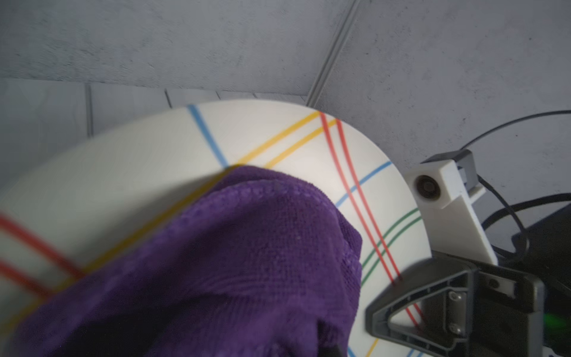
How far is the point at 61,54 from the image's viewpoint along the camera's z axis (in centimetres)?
31.5

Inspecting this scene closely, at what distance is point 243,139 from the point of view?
0.078 m

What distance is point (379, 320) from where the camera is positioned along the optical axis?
0.130 metres

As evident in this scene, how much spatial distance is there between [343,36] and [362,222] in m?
0.719

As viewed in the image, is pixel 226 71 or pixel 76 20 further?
pixel 226 71

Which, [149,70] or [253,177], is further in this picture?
[149,70]

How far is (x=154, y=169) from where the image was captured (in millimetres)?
62

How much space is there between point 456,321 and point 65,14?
566 millimetres

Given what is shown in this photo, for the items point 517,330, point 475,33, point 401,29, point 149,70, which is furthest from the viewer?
point 401,29

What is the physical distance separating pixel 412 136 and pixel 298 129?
0.673m

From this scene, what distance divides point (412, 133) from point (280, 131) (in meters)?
0.680

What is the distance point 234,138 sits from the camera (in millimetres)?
76

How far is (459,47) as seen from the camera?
0.493m

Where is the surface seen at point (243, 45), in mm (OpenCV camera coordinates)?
(-117, -329, 499)

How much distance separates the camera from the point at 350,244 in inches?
4.06

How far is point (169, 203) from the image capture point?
0.064m

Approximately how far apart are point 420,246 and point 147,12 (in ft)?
1.681

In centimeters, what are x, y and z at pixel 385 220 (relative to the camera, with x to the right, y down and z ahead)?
(6.3, 2.1, 13.2)

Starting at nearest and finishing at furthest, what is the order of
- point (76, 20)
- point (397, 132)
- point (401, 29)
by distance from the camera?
point (76, 20) < point (401, 29) < point (397, 132)

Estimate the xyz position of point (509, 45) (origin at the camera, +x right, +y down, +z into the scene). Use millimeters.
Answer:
(484, -292, 441)

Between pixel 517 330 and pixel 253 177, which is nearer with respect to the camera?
pixel 253 177

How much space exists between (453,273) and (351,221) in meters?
0.088

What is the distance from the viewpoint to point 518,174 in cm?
49.8
